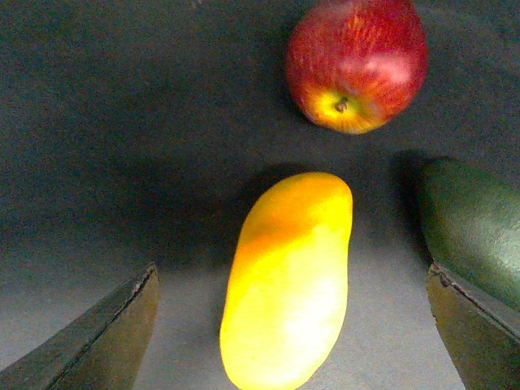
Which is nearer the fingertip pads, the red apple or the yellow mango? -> The yellow mango.
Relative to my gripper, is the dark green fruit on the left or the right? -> Right.
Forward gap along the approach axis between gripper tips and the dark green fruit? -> About 5.5 centimetres.
